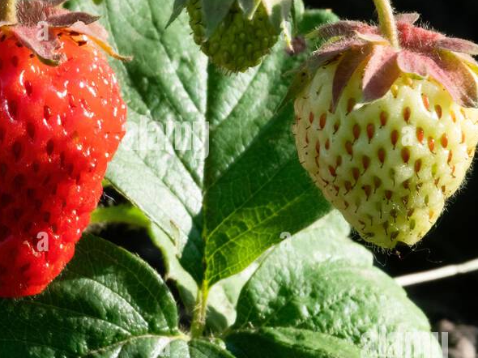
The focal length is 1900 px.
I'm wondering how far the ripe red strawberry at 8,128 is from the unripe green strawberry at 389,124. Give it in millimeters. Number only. 47
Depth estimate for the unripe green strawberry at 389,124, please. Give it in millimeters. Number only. 237
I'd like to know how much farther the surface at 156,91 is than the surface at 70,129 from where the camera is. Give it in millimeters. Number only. 42
